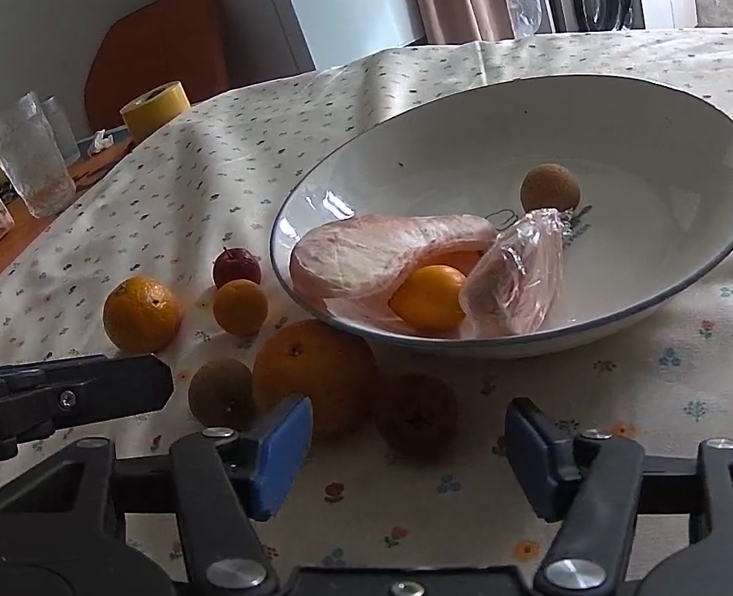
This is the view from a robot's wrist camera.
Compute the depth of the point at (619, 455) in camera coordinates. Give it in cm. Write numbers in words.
eight centimetres
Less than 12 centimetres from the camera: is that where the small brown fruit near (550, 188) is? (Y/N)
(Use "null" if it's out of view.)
N
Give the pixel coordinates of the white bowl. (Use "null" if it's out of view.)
(686, 122)
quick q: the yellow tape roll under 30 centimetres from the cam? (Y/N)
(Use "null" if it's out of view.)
N
